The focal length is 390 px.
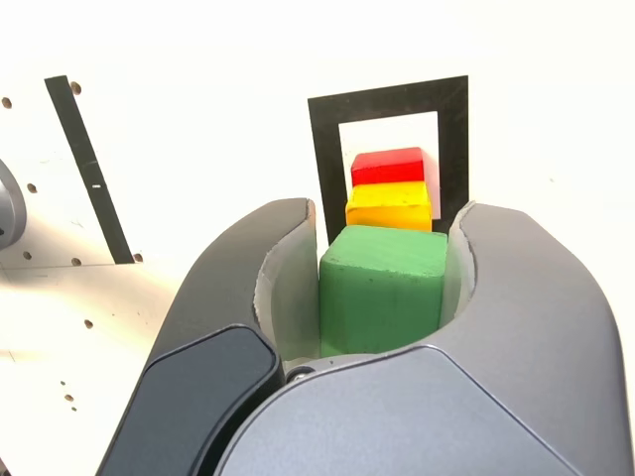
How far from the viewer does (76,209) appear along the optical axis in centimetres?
31.6

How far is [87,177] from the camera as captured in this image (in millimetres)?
302

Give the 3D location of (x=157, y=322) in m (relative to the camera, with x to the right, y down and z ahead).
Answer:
(-0.142, 0.076, 0.348)

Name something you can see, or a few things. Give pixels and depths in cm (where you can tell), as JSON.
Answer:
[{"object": "red cube", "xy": [387, 164], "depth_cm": 21.8}, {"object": "green cube", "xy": [381, 289]}, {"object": "yellow cube", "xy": [389, 203], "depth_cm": 18.6}]

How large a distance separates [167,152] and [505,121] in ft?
0.743

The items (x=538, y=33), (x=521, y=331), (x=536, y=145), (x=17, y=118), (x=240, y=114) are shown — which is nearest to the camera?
(x=521, y=331)

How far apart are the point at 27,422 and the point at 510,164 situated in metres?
0.571

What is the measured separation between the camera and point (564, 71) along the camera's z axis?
0.213 metres

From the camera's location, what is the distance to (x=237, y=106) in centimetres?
25.7

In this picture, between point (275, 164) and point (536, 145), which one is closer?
point (536, 145)

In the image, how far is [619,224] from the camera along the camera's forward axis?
0.239 metres

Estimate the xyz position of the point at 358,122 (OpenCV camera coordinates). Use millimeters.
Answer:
(28, -74, 246)

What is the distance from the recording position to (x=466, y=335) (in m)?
0.063

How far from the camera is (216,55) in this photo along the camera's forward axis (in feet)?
0.809

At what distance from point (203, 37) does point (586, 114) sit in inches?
9.23

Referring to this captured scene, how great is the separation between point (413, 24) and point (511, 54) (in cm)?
5.7

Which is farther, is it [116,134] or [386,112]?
[116,134]

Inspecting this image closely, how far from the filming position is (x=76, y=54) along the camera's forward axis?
264mm
